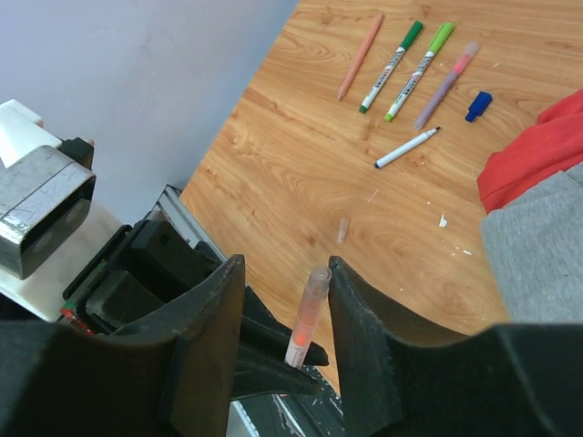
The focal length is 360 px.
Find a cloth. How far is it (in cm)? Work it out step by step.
Location: (547, 149)
Edges: (524, 132), (548, 175)
Size in the image = √((548 - 524)² + (175 - 132)²) = 49 px
True size ≈ 4.6 cm
Depth = focal length · true size / size in the image = 360 · 4.6 / 49 = 33.8 cm
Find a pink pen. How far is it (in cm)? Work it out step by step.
Location: (472, 47)
Edges: (414, 128), (476, 42)
Size in the image = √((476 - 414)² + (128 - 42)²) = 106 px
True size ≈ 12.1 cm
Depth = focal length · true size / size in the image = 360 · 12.1 / 106 = 41.1 cm
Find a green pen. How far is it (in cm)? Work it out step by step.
Location: (446, 29)
Edges: (385, 119), (450, 22)
Size in the image = √((450 - 385)² + (119 - 22)²) = 117 px
True size ≈ 14.2 cm
Depth = focal length · true size / size in the image = 360 · 14.2 / 117 = 43.7 cm
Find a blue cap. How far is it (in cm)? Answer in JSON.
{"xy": [483, 100], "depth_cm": 38.4}
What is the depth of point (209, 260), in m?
0.205
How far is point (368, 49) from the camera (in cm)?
52.7
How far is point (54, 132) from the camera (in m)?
0.598
